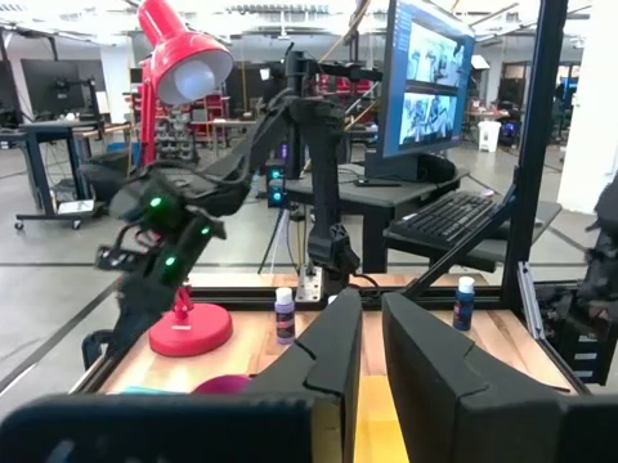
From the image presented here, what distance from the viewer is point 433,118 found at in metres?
1.127

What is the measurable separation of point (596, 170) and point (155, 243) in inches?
148.42

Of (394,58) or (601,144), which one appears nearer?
(394,58)

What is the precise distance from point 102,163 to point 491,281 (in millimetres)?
3446

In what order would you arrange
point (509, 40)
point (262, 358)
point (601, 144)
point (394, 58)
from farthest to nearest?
point (509, 40)
point (601, 144)
point (394, 58)
point (262, 358)

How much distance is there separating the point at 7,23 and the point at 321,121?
4691 millimetres

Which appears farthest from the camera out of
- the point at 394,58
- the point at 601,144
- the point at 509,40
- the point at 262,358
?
the point at 509,40

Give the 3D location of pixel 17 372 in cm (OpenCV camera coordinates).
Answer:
(-118.0, 57.2, 174.0)

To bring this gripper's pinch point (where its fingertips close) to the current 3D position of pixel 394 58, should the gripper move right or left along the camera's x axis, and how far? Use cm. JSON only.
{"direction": "right", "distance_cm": 17.0}

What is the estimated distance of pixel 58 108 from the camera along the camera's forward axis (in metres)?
3.539

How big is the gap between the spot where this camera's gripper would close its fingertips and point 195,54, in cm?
44.6

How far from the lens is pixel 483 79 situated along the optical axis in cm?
425.0

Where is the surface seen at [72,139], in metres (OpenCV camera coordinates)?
(-1.831, -0.715, 3.337)

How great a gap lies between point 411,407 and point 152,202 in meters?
0.438

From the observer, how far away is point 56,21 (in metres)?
4.083

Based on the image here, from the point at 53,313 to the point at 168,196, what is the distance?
2.032 m

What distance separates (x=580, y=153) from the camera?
3.310 meters

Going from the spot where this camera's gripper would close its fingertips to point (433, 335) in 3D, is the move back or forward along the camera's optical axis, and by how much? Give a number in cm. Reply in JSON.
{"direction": "back", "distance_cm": 3.1}

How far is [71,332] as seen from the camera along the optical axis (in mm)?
1973

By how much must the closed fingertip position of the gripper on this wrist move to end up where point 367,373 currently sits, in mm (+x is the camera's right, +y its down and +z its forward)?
(64, 173, 451)

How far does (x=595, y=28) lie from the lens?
301.0cm

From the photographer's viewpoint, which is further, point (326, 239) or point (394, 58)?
point (394, 58)

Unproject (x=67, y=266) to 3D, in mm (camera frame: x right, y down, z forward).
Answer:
(-1434, 212, 2553)

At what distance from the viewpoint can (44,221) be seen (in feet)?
10.569

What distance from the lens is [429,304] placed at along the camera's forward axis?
0.698 m

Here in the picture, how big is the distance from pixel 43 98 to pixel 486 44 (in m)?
4.101
